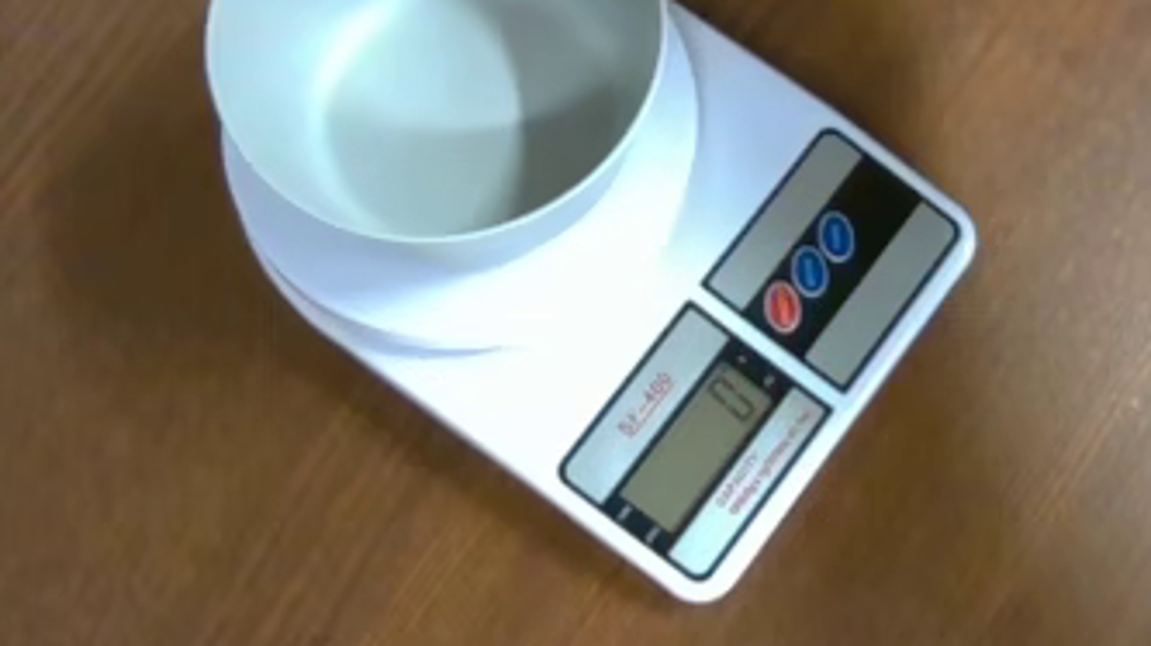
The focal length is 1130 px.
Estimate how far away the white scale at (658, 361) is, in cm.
36.0
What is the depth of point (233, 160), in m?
0.331
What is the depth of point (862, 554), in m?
0.351
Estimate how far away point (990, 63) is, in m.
0.386
